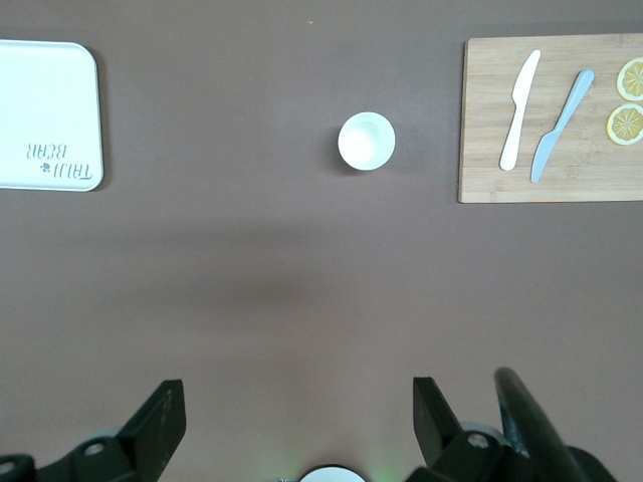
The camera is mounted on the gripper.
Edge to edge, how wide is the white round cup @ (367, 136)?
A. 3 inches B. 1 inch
A. 3 inches
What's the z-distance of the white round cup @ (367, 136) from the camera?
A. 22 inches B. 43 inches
A. 22 inches
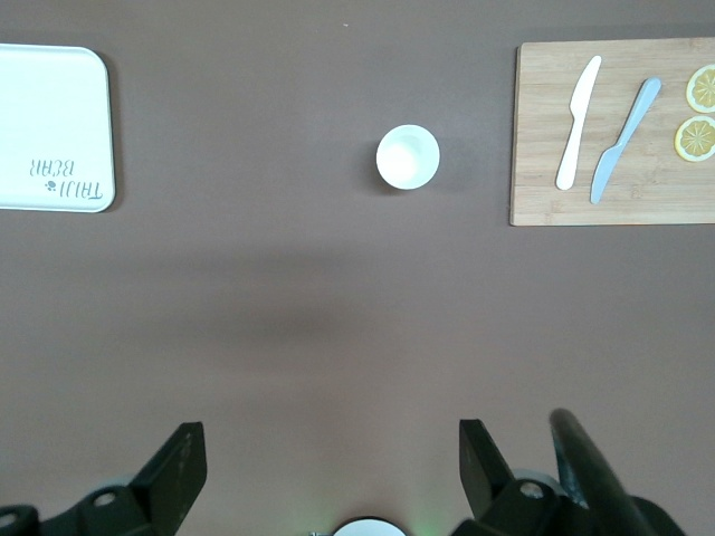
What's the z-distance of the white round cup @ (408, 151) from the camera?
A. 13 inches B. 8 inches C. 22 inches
C. 22 inches
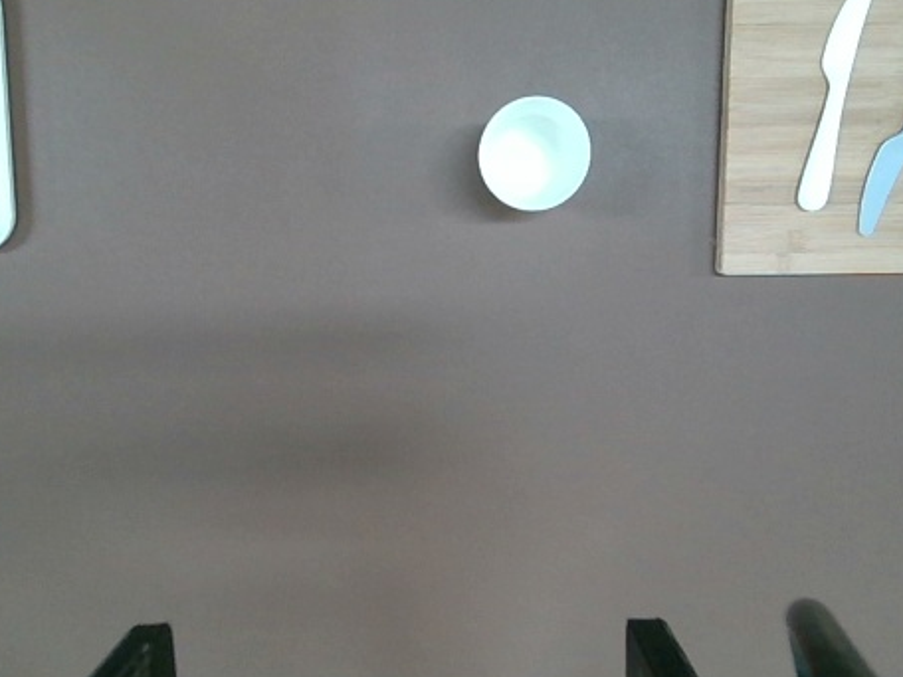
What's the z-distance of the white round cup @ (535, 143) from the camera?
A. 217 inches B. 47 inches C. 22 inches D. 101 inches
C. 22 inches
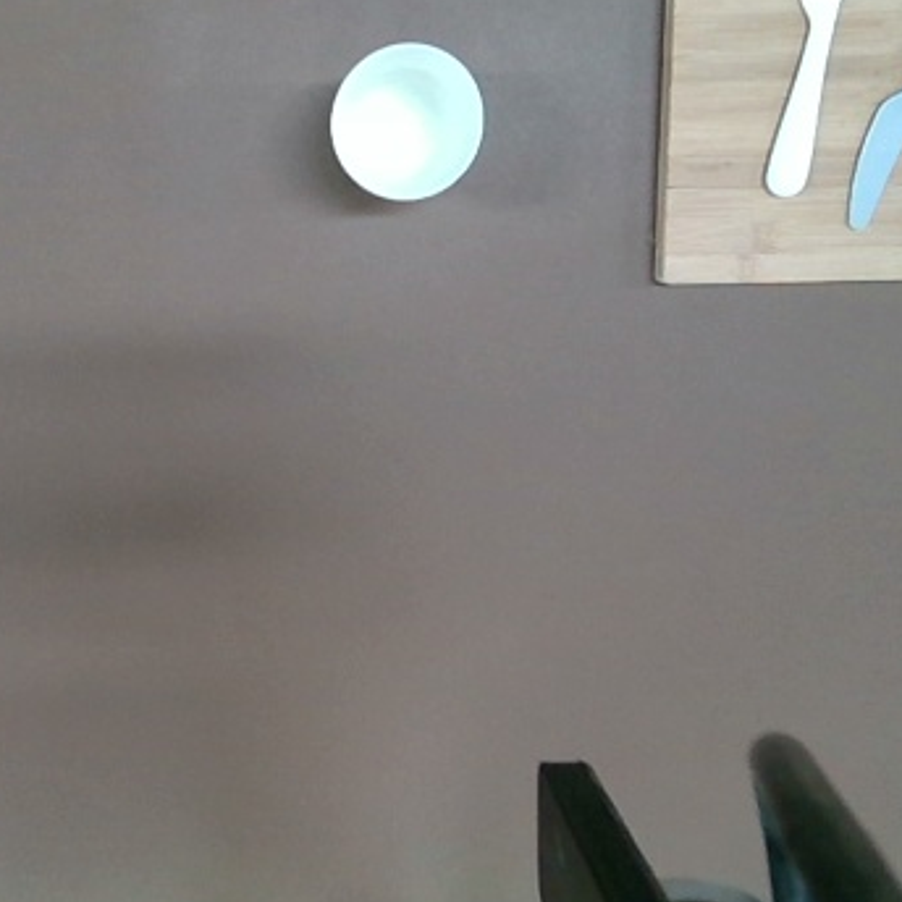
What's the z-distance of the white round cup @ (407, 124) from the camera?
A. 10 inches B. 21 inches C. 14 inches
B. 21 inches
